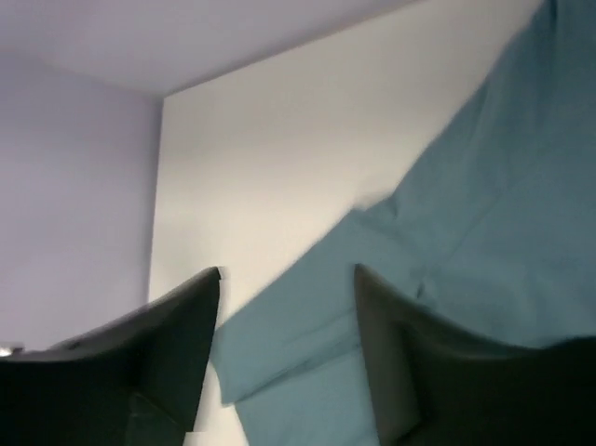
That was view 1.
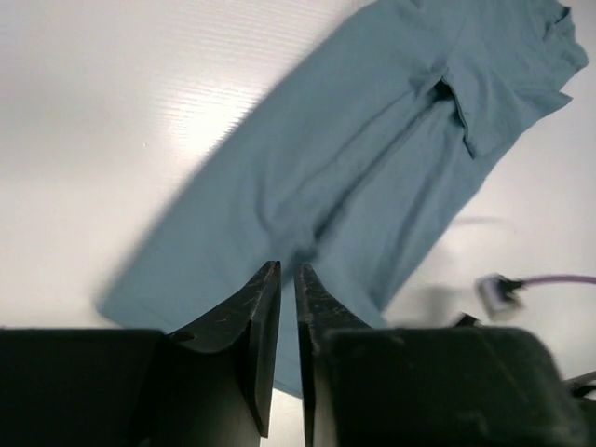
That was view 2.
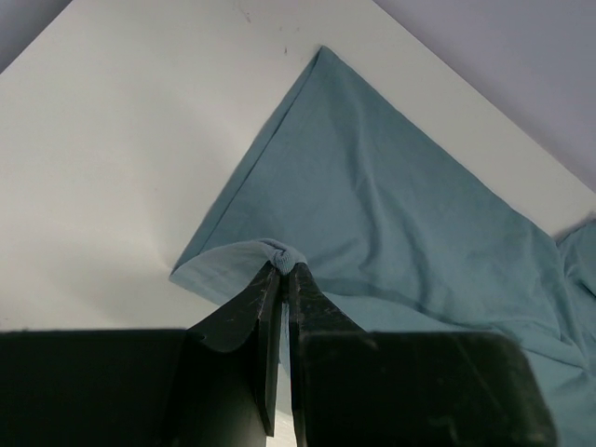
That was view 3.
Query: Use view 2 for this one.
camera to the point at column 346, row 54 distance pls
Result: approx. 0.355 m
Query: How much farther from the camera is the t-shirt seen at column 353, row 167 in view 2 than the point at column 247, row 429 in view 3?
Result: 0.302 m
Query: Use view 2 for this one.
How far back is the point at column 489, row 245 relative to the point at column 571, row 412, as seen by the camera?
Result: approx. 0.446 m
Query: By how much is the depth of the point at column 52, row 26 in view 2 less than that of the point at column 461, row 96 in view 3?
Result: 0.212 m
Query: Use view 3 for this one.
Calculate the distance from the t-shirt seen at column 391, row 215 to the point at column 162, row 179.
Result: approx. 0.243 m
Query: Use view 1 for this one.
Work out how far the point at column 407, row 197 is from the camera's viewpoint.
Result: approx. 0.370 m
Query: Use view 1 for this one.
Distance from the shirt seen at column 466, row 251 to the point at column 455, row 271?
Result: approx. 0.021 m
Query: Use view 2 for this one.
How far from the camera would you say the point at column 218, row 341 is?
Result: approx. 0.070 m
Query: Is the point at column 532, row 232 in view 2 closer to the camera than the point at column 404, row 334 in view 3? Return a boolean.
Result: false
